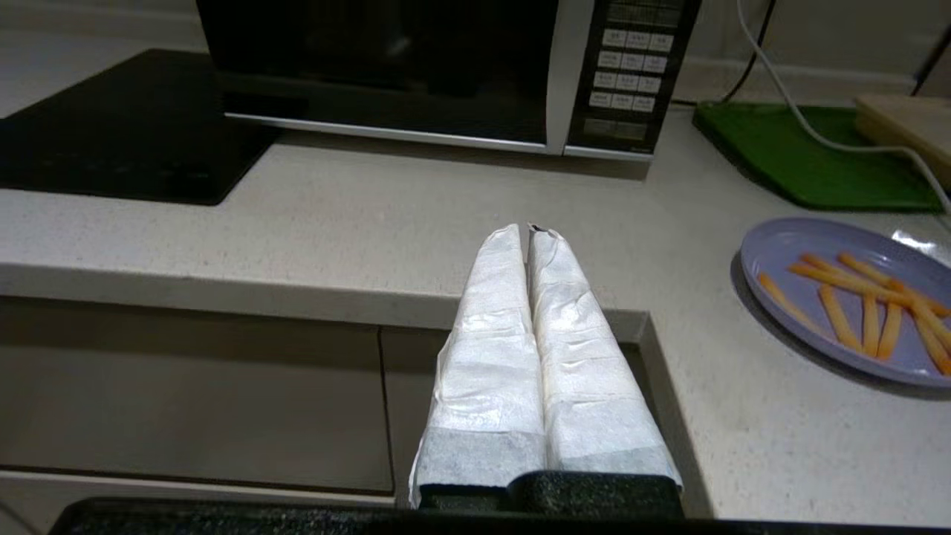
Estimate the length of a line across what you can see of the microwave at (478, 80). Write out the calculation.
Real size ≈ 46.3 cm
Edges: (218, 80), (674, 80)
Size in the image = 674 − 218 = 456 px
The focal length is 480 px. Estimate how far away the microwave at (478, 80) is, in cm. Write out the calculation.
Distance from the camera = focal length × real size ÷ size in the image = 480 × 46.3 ÷ 456 = 48.7 cm
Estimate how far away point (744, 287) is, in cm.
40.1
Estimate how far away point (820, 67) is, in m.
0.84
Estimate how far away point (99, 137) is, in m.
0.54
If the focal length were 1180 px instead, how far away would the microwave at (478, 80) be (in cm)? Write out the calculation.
Distance from the camera = focal length × real size ÷ size in the image = 1180 × 46.3 ÷ 456 = 119.8 cm
